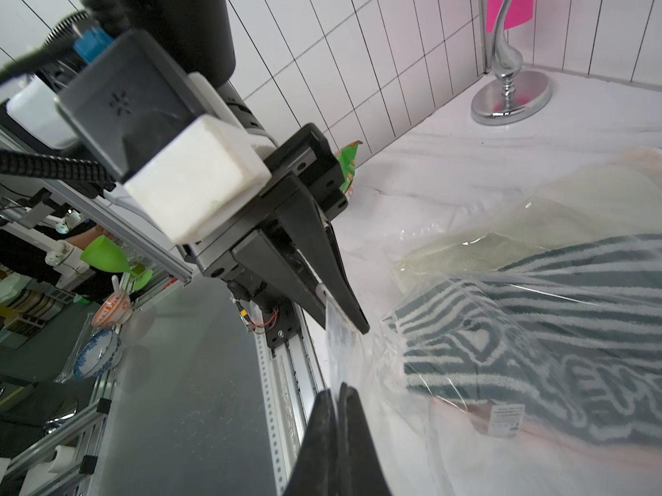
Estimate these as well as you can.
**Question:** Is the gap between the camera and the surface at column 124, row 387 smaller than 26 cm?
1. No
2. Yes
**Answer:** 1.

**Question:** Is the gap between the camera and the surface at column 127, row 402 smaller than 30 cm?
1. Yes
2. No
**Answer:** 2.

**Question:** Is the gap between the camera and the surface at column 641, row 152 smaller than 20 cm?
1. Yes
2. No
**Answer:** 2.

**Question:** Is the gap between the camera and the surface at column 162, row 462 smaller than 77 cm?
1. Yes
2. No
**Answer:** 1.

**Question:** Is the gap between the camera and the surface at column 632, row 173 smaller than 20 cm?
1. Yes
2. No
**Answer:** 2.

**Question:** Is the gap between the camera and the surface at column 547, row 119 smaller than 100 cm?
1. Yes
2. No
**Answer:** 1.

